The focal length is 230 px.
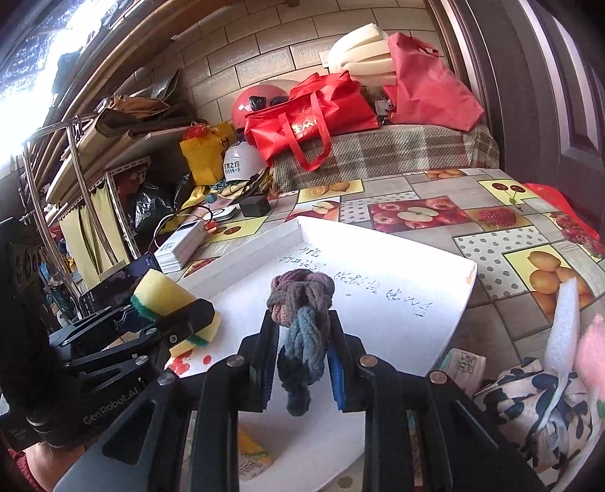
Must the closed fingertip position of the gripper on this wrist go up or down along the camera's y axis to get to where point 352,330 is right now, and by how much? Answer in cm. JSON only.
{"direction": "down", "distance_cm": 2.6}

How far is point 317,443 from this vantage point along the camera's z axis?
112 millimetres

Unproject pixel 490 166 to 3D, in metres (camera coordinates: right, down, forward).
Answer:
(0.573, -0.270, 0.483)

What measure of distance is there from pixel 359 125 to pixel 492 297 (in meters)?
0.62

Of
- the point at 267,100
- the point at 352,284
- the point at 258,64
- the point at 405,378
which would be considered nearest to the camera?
the point at 405,378

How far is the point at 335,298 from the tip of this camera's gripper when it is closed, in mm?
106

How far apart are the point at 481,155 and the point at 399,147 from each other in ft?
0.87

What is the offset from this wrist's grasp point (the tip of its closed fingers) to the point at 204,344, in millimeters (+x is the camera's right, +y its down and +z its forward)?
(-70, 27, 20)

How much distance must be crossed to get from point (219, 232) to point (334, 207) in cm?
26.0

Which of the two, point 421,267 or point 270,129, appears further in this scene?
point 270,129

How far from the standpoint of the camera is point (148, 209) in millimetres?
863

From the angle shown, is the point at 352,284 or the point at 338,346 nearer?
the point at 338,346

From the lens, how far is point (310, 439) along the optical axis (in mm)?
116

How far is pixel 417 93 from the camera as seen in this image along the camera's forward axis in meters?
0.47

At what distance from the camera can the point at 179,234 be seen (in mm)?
445

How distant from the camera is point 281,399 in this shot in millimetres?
147

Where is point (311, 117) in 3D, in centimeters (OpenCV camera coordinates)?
(3.4, -39.9, 58.6)

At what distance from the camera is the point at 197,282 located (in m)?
0.27

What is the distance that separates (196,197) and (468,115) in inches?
39.76

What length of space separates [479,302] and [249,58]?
1.20 meters

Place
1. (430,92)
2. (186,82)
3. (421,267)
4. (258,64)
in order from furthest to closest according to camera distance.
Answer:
(186,82)
(258,64)
(430,92)
(421,267)

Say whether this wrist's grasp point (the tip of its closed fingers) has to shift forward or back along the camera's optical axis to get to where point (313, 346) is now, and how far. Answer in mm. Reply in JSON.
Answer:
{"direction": "back", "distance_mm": 43}

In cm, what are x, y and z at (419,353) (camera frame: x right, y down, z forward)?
(9.0, 7.3, 15.0)

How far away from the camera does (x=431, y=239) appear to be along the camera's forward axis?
0.894 ft

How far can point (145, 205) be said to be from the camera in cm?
86.5

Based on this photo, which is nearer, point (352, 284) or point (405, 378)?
point (405, 378)

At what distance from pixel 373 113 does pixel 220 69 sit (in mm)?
806
